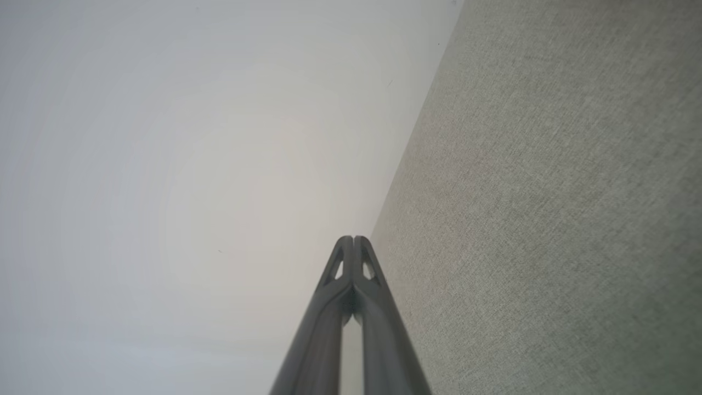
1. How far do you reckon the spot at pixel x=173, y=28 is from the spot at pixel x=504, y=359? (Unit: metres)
0.568 m
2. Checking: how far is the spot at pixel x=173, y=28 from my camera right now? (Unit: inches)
16.0 in
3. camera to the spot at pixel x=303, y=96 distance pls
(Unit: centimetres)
49.3 cm
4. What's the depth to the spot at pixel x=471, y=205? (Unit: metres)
0.202 m
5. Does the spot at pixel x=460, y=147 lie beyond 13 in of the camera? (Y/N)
N
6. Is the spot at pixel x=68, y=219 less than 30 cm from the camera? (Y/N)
N
